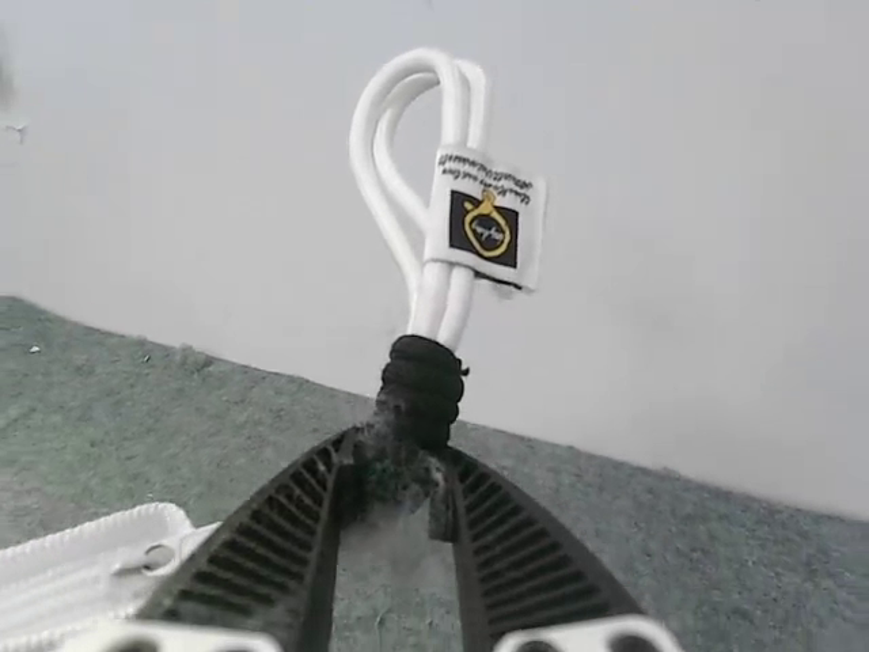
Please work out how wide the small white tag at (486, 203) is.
2.5 cm

